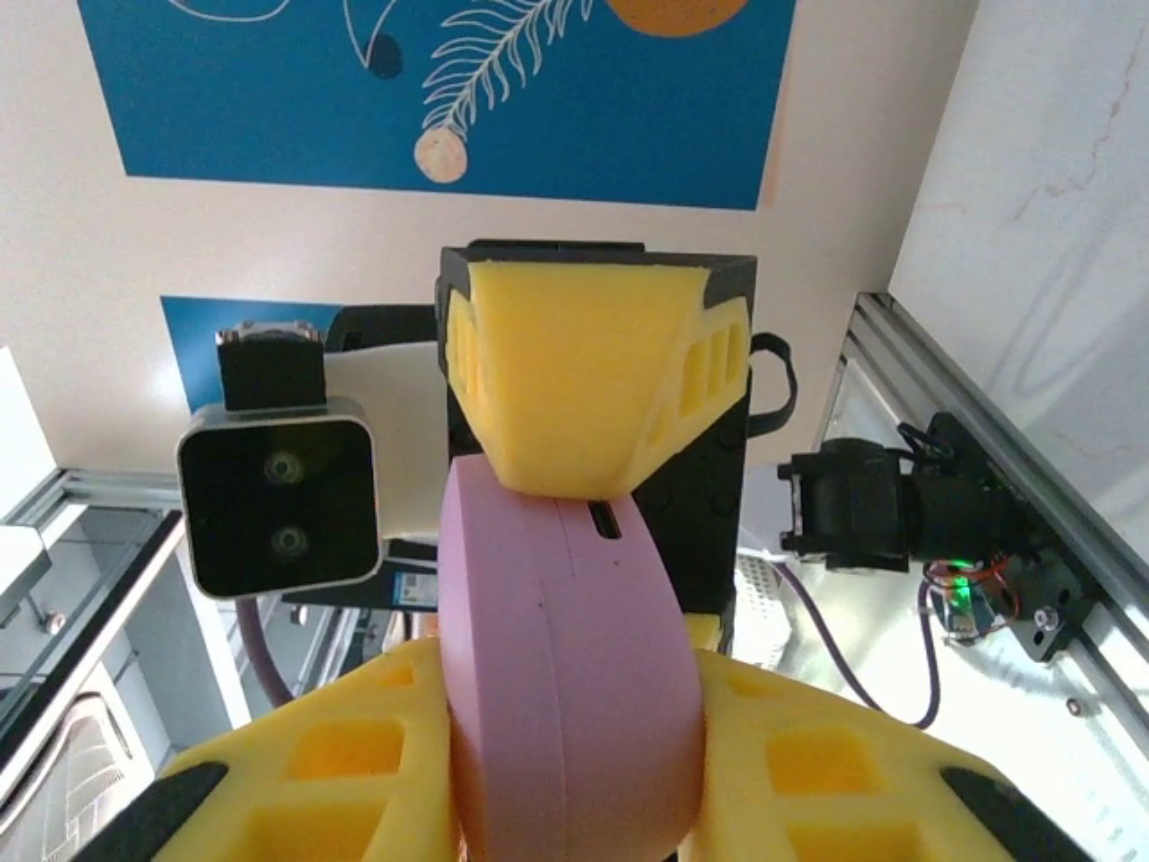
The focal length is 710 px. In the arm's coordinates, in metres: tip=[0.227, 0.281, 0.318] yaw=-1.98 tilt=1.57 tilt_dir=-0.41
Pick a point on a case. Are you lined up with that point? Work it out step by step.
Case: pixel (561, 629)
Spot straight below the gripper: right of the picture
Gap right in the picture: about 0.020 m (measured parallel to the ground, though from here the point appears left of the landing spot)
Gap up in the picture: about -0.012 m
Picture right, in the arm's axes = (cos(yaw), sin(yaw)) = (cos(-1.98), sin(-1.98)) = (-0.398, -0.917)
Picture up, in the arm's axes = (-sin(yaw), cos(yaw)) = (0.917, -0.398)
Move = gap right * picture right + gap up * picture up = 0.020 * (-0.398, -0.917) + (-0.012) * (0.917, -0.398) = (-0.019, -0.014) m
New position = tip + move = (0.227, 0.281) + (-0.019, -0.014) = (0.208, 0.267) m
Length of the move = sqrt((-0.019)^2 + (-0.014)^2) = 0.024 m
Lined up (within 0.02 m)? 0.024 >= 0.02, so no
